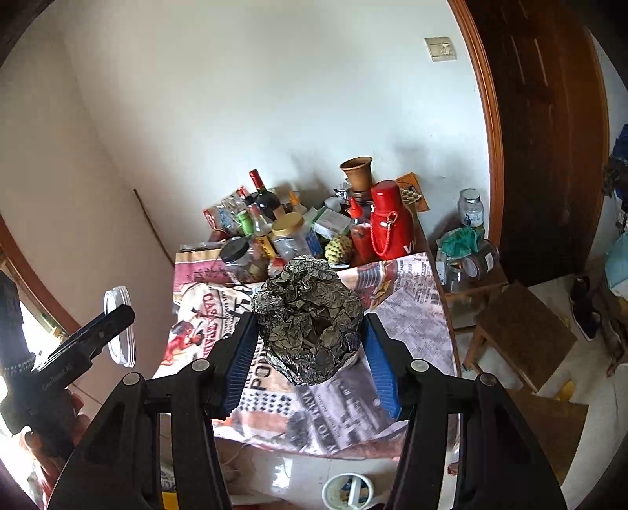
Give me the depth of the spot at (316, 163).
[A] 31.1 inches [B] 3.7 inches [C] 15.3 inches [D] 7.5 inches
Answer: A
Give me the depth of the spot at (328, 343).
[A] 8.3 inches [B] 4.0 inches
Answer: B
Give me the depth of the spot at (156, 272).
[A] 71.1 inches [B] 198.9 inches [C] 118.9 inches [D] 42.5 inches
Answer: D
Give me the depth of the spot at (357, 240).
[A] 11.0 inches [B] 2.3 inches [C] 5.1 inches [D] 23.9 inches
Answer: D
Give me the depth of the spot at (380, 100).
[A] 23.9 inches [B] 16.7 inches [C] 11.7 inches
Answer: A
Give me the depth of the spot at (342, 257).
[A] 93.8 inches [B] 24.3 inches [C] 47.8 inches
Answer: B
